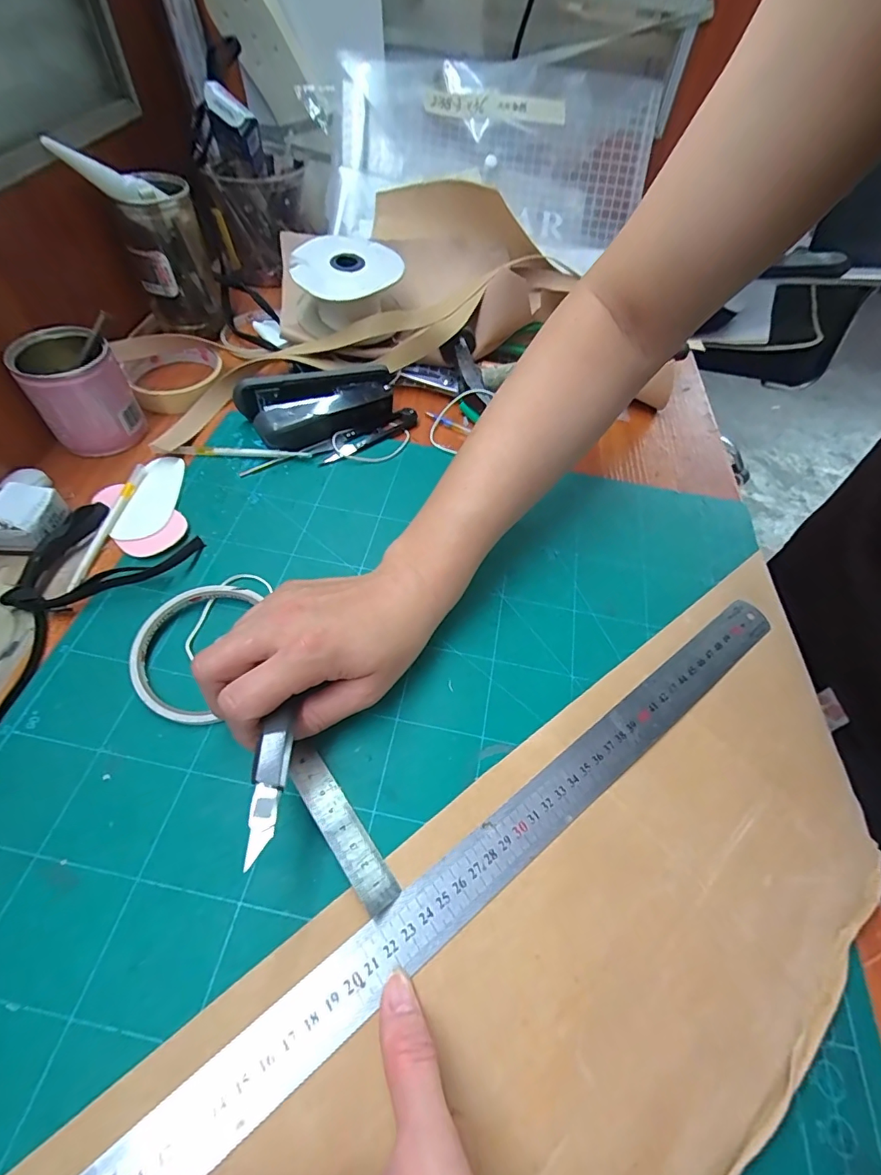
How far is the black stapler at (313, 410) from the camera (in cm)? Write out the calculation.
Opposite edges: (236, 409), (393, 396)
Actual size ≈ 13.5 cm
Size in pixels = √((393 − 236)² + (409 − 396)²) = 158 px
Focal length ≈ 480 px
Depth = focal length × actual size ÷ size in pixels = 480 × 13.5 ÷ 158 = 41.0 cm
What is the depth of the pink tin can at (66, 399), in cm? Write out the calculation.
Opposite edges: (36, 329), (123, 452)
Actual size ≈ 11.7 cm
Size in pixels = √((123 − 36)² + (452 − 329)²) = 151 px
Depth = focal length × actual size ÷ size in pixels = 480 × 11.7 ÷ 151 = 37.2 cm
